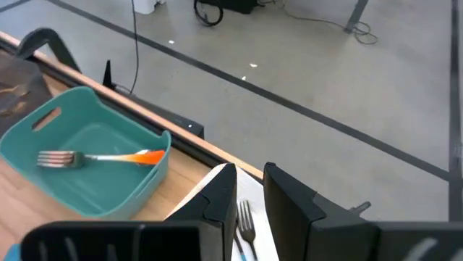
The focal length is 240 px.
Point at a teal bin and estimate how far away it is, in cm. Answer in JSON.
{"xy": [105, 189], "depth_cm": 35.7}
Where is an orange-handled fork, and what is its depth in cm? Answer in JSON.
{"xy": [52, 159], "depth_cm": 36.4}
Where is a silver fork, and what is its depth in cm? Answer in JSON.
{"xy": [247, 228], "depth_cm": 33.4}
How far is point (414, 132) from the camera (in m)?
1.615
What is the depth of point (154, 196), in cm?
35.9
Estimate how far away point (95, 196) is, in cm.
35.0
